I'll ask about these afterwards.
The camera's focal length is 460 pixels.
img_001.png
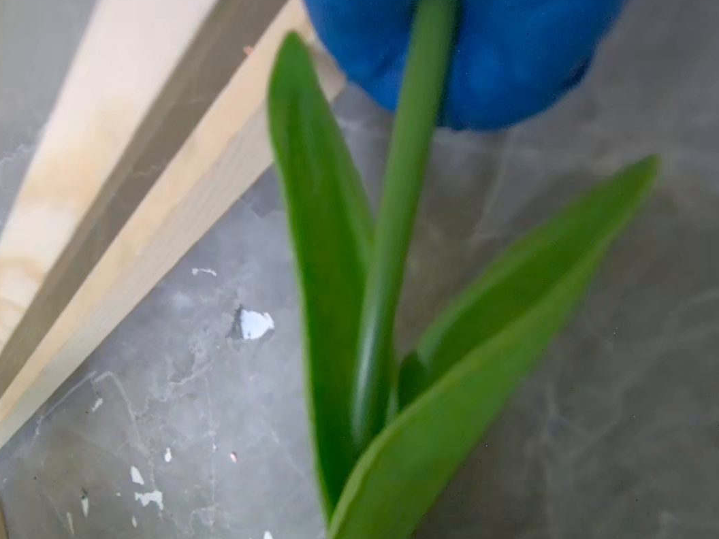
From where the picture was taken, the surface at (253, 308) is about 4.9 inches away.
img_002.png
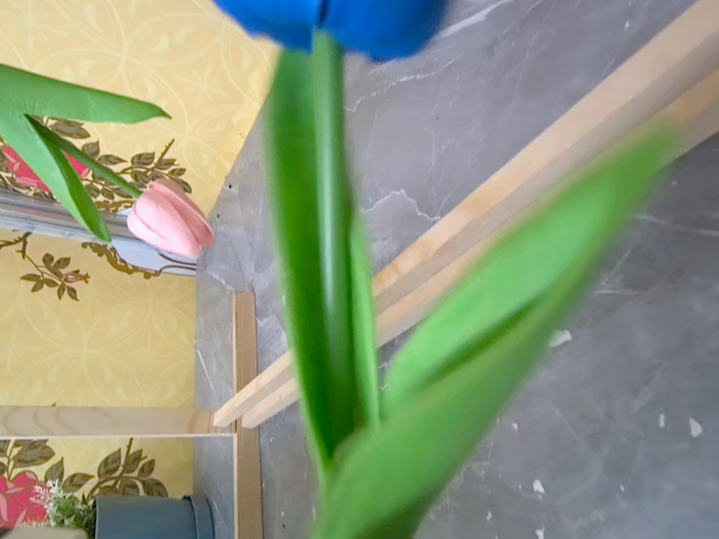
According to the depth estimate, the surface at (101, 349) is 28.1 inches from the camera.
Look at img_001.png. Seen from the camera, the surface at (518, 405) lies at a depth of 3.2 inches.
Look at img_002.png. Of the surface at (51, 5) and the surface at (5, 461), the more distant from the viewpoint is the surface at (5, 461).
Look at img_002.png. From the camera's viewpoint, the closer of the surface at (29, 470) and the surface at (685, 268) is the surface at (685, 268).
